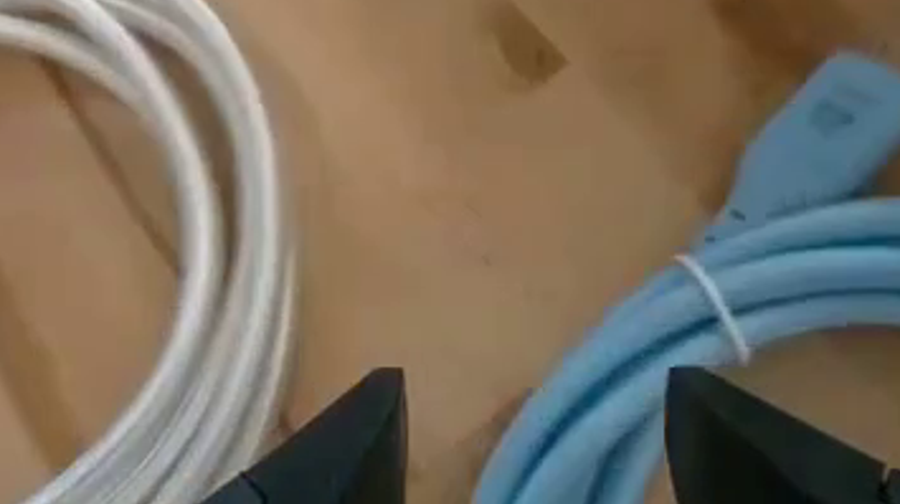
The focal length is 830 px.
Teleop check — nudging the hand 50 mm forward, would it still be short of the blue coil at (x=863, y=368)? Return JSON.
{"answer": false}
Tell me whether the blue coil at (x=863, y=368) sits left of the fingers. Return JSON.
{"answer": false}
